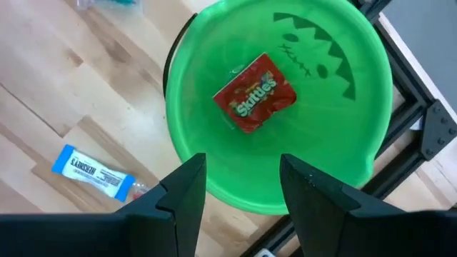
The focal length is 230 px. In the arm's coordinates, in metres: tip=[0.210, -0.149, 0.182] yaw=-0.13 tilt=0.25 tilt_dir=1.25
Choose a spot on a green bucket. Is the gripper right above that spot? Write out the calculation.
Green bucket: at (315, 35)
Spot straight below the gripper: (228, 126)
Error right in the picture: about 0.070 m
Error up in the picture: about 0.088 m
Picture right, in the arm's axes = (cos(yaw), sin(yaw)) = (cos(-0.13), sin(-0.13)) = (0.992, -0.130)
Picture up, in the arm's axes = (-sin(yaw), cos(yaw)) = (0.130, 0.992)
Move = error right * picture right + error up * picture up = 0.070 * (0.992, -0.130) + 0.088 * (0.130, 0.992) = (0.081, 0.078) m
Goal = tip + move = (0.210, -0.149) + (0.081, 0.078) = (0.291, -0.071) m
Length of the move = sqrt(0.081^2 + 0.078^2) = 0.112 m
Lined up (within 0.02 m)? 0.112 >= 0.02, so no
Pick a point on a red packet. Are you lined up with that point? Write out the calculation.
Red packet: at (259, 93)
Spot straight below the gripper: (228, 126)
Error right in the picture: about 0.037 m
Error up in the picture: about 0.041 m
Picture right, in the arm's axes = (cos(yaw), sin(yaw)) = (cos(-0.13), sin(-0.13)) = (0.992, -0.130)
Picture up, in the arm's axes = (-sin(yaw), cos(yaw)) = (0.130, 0.992)
Move = error right * picture right + error up * picture up = 0.037 * (0.992, -0.130) + 0.041 * (0.130, 0.992) = (0.042, 0.036) m
Goal = tip + move = (0.210, -0.149) + (0.042, 0.036) = (0.252, -0.113) m
Length of the move = sqrt(0.042^2 + 0.036^2) = 0.055 m
Lined up (within 0.02 m)? 0.055 >= 0.02, so no
